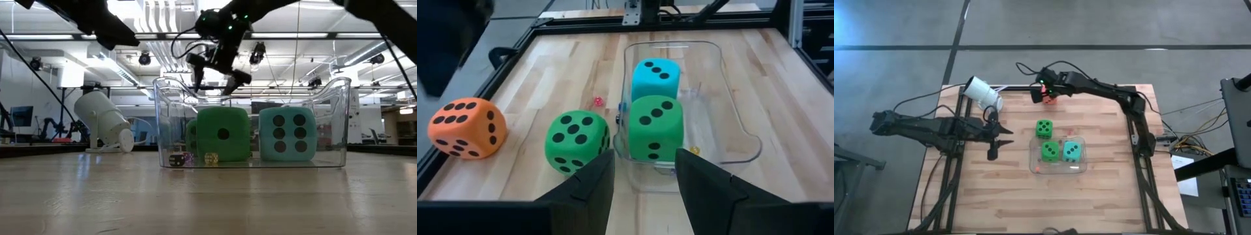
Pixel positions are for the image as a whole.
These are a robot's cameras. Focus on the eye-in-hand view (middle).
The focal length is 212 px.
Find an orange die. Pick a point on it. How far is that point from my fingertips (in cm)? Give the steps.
Where the fingertips would meet: at (646, 156), depth: about 11.0 cm
Orange die: at (466, 128), depth: about 32.1 cm
Forward = object depth - fingertip depth = 32.1 - 11.0 = 21.1 cm
Right of the fingertips: about -25.7 cm
Down from the fingertips: about -0.5 cm
Distance = sqrt(forward^2 + right^2 + down^2) = sqrt(21.1^2 + (-25.7)^2 + (-0.5)^2) = 33.3 cm
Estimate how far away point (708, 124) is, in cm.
38.9
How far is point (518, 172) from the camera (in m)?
0.35
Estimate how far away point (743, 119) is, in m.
0.39
